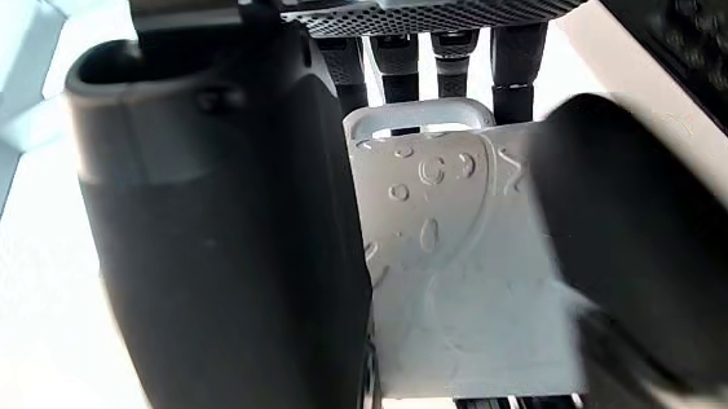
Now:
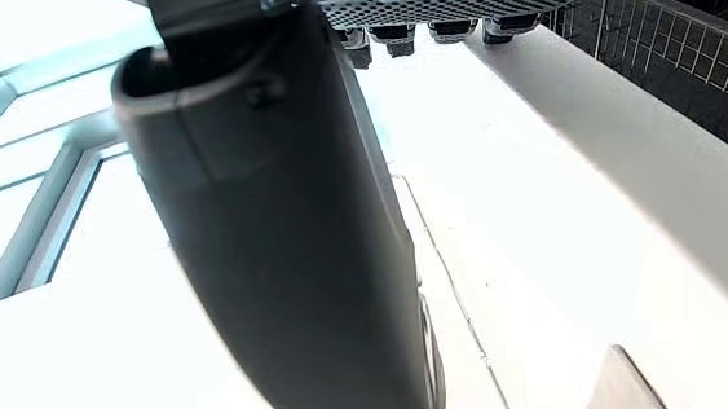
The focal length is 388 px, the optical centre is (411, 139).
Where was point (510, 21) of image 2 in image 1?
on the gripper
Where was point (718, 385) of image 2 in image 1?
out of view
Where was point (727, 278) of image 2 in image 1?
out of view
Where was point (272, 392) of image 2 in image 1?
on the gripper
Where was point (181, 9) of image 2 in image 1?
on the gripper
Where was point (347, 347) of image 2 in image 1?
on the gripper
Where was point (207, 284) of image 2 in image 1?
on the gripper
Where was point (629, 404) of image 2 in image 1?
out of view
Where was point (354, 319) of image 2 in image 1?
on the gripper
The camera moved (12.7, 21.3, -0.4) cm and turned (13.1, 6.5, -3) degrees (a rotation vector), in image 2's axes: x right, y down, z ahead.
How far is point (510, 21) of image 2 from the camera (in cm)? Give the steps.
Match in image 1: it moves with the camera, so can't triangulate
Depth ≈ 11.3 cm
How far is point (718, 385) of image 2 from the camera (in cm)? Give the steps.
Match in image 1: out of view, so can't triangulate
Depth ≈ 11.2 cm
